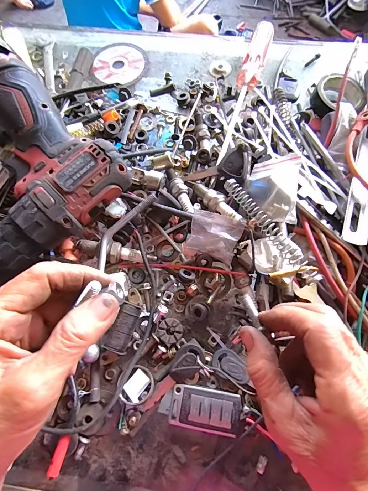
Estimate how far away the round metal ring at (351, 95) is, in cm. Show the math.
Edges: (310, 98), (365, 98)
Actual size ≈ 6.3 cm
Size in pixels = 365 - 310 = 55 px
Focal length ≈ 270 px
Depth = focal length · actual size / size in pixels = 270 · 6.3 / 55 = 30.9 cm
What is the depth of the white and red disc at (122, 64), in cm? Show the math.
Edges: (91, 64), (148, 64)
Actual size ≈ 7.2 cm
Size in pixels = 148 - 91 = 57 px
Depth = focal length · actual size / size in pixels = 270 · 7.2 / 57 = 34.1 cm
